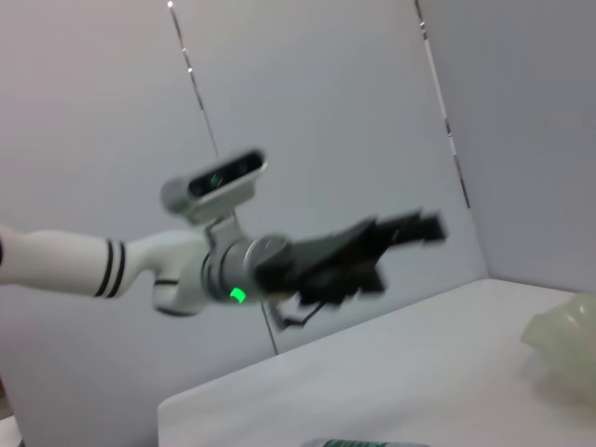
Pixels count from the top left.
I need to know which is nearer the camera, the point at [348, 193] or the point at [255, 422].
The point at [255, 422].
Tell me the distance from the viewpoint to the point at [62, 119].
Around 83.6 cm.
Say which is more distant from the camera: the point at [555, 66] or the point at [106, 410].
The point at [106, 410].
